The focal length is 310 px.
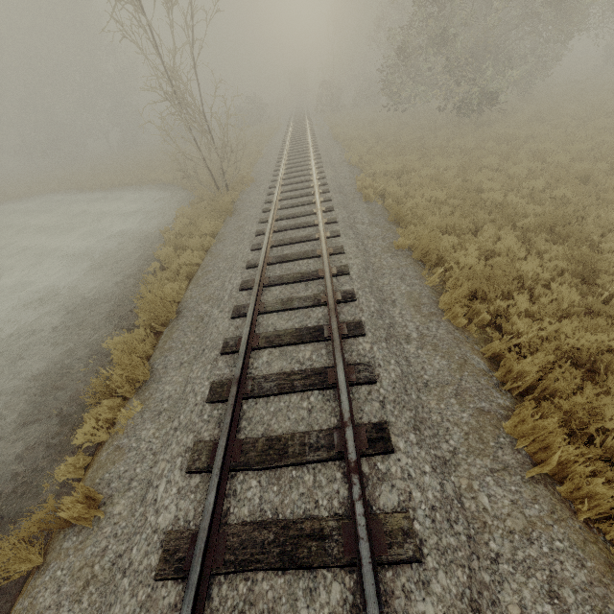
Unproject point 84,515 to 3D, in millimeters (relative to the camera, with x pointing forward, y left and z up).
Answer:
(3465, 2507, -2355)

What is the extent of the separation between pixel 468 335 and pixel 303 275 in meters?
3.48

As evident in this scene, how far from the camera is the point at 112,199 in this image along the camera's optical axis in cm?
2062

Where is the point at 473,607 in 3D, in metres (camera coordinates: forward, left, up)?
(2.49, -1.35, -2.44)

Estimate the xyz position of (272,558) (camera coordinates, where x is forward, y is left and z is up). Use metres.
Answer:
(2.88, 0.32, -2.36)

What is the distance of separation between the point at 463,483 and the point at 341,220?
7.44 m

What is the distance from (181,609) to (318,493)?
1486 millimetres

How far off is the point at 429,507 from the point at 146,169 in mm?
28604

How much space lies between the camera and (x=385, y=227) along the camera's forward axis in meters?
8.66

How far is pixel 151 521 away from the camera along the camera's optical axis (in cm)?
340

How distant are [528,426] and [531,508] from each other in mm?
869

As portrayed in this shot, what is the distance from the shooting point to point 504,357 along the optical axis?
16.0ft

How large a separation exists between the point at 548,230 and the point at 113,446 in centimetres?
1013

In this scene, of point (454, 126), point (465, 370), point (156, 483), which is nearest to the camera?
point (156, 483)

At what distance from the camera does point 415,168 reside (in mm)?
12828

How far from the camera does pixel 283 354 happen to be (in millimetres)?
5090

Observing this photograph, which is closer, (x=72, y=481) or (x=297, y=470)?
(x=297, y=470)

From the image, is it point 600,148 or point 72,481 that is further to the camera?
point 600,148

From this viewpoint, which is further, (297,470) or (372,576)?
(297,470)

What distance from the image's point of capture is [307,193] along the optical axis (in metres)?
11.7

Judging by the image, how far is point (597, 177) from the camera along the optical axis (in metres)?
9.38

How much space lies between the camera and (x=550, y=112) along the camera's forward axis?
16.9 m

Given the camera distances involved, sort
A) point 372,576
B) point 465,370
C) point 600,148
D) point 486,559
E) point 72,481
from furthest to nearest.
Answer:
point 600,148 > point 72,481 > point 465,370 > point 486,559 > point 372,576
